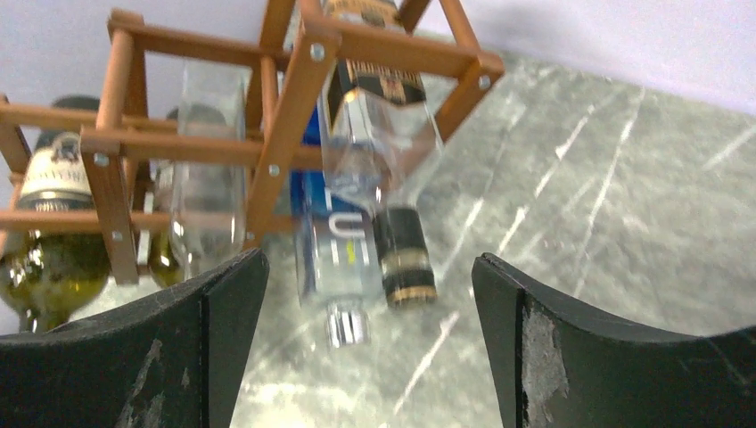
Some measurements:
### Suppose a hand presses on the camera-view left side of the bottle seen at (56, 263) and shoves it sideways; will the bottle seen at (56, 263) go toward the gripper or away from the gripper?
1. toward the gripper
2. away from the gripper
1.

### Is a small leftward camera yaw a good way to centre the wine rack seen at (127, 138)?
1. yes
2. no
1.

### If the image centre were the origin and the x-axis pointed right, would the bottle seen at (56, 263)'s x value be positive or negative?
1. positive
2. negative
2.

